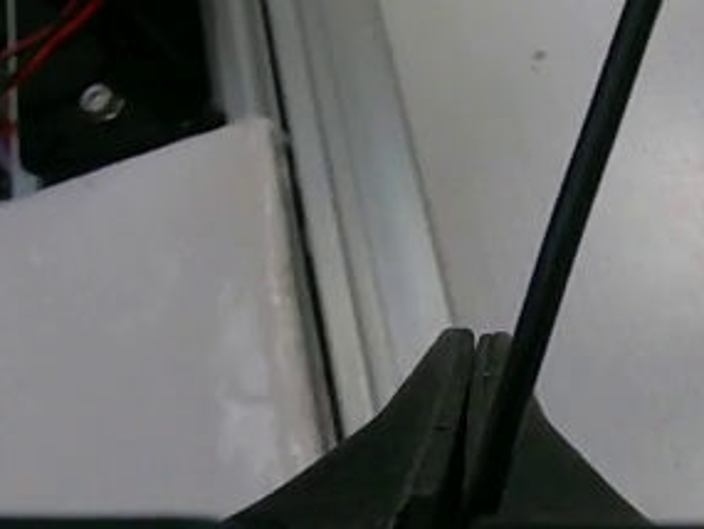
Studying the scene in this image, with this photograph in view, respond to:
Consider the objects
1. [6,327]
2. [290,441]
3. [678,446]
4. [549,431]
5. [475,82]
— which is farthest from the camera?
[6,327]

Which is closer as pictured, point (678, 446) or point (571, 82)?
point (678, 446)

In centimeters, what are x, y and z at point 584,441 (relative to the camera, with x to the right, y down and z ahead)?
(6.0, 4.6, 24.7)

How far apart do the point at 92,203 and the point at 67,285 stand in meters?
0.027

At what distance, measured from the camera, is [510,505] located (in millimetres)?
82

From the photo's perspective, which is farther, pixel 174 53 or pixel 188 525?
pixel 174 53

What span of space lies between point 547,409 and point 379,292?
0.061 metres

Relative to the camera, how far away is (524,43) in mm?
297

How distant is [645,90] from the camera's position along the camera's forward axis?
0.276 m

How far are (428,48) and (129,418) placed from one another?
5.64 inches

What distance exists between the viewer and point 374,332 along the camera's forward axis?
28.0 centimetres

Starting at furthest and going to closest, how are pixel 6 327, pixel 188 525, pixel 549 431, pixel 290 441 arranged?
pixel 6 327
pixel 290 441
pixel 549 431
pixel 188 525

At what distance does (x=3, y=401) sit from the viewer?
0.309m

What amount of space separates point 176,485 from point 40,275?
0.087 metres

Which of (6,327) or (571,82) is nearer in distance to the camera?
(571,82)

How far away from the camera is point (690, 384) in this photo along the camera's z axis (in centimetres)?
24.1

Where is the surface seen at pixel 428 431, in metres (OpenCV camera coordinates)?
(0.008, 0.017, 0.101)

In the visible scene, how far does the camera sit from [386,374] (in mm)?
274

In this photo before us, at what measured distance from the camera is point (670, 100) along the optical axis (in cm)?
27.2

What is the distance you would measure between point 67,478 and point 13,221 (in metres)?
0.091

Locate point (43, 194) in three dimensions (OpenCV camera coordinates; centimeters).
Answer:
(-9.8, -2.3, 33.4)

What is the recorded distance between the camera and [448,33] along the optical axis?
309 millimetres

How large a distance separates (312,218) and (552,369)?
0.089 m
